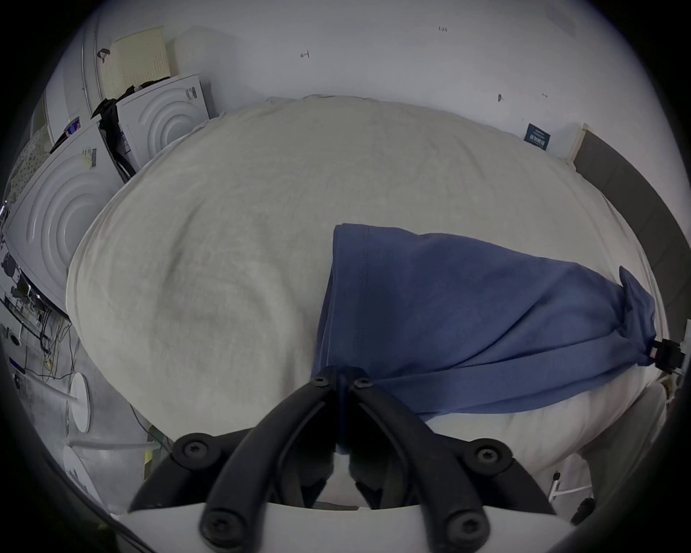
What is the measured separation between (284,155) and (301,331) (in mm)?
285

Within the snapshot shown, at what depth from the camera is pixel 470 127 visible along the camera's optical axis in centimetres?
49.3

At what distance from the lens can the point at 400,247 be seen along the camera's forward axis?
138mm

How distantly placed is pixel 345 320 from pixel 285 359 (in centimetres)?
4.8

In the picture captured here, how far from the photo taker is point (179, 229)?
0.196 metres

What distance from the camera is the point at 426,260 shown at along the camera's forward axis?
0.135m

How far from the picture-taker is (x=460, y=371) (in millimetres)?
112

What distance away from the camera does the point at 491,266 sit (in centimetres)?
13.3

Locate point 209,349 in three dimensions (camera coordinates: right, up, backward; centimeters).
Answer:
(-10.1, -5.3, -12.4)

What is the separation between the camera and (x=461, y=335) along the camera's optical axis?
0.406 feet

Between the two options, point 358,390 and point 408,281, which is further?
point 408,281

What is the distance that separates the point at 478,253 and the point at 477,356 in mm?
77

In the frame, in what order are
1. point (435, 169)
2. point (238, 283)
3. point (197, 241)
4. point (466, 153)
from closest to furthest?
point (238, 283)
point (197, 241)
point (435, 169)
point (466, 153)

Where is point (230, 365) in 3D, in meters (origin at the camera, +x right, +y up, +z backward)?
(-0.080, -0.061, -0.119)

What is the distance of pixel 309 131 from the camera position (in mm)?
349

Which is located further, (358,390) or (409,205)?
(409,205)

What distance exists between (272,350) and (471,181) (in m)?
0.328

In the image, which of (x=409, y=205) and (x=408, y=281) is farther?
(x=409, y=205)

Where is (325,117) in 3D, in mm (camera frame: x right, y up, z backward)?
(-51, 413, -422)

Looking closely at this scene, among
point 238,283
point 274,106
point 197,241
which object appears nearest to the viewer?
point 238,283

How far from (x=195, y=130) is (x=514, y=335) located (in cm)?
106.1

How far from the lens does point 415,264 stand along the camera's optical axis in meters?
0.135

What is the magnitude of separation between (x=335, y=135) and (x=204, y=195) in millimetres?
255
